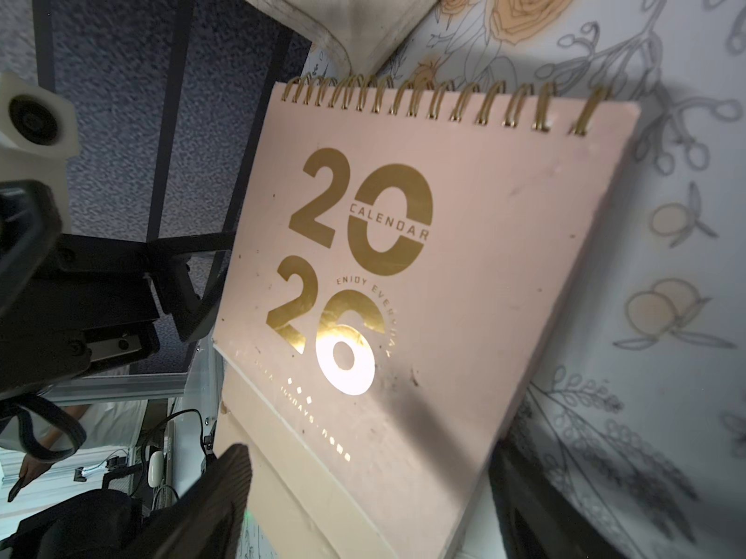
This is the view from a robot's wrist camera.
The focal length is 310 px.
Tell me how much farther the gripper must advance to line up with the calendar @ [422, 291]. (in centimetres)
The calendar @ [422, 291]: 3.0 centimetres.
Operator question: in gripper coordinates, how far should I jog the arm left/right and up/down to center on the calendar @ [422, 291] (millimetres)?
Move the gripper 18 millimetres right and 39 millimetres up.
